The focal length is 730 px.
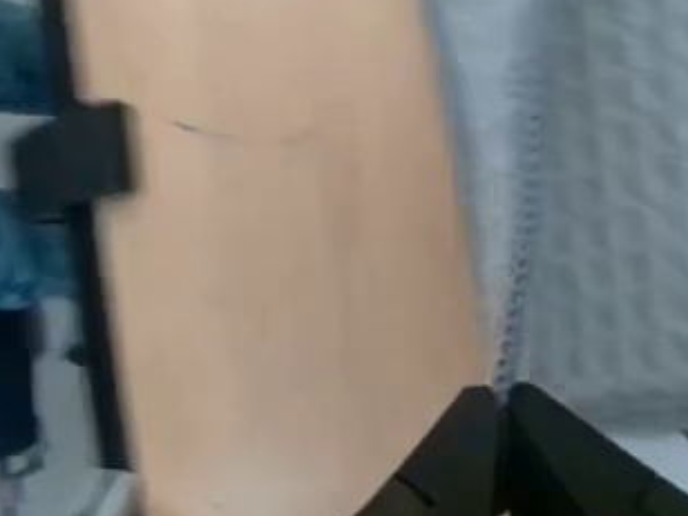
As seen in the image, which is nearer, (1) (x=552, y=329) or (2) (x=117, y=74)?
(1) (x=552, y=329)

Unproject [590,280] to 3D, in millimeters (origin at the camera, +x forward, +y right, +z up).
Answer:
(125, 44, -4)

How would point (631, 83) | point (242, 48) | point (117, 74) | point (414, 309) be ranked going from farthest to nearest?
point (117, 74), point (242, 48), point (414, 309), point (631, 83)

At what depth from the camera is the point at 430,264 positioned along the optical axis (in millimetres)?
150

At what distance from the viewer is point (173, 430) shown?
0.205 meters

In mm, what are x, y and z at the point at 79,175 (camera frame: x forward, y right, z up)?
(211, -73, 23)

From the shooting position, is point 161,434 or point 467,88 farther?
point 161,434

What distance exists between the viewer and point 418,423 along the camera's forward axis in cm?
15.5

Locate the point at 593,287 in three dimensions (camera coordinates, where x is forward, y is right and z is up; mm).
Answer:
(125, 44, -5)

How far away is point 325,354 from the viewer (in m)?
0.169

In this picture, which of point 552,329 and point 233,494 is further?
point 233,494

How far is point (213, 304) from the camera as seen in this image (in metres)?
0.191

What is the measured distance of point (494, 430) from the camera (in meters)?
0.085

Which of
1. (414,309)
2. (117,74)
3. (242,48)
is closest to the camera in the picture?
(414,309)

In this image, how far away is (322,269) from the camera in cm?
16.8

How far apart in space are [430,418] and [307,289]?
4.2 cm

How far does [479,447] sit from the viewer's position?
0.261 ft

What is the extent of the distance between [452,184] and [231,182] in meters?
0.062

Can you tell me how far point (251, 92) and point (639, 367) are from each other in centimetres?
10.9

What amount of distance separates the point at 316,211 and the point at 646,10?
0.266 ft

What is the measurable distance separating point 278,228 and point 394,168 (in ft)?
0.118

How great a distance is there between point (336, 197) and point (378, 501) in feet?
0.334

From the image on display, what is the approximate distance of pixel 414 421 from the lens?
0.155 m
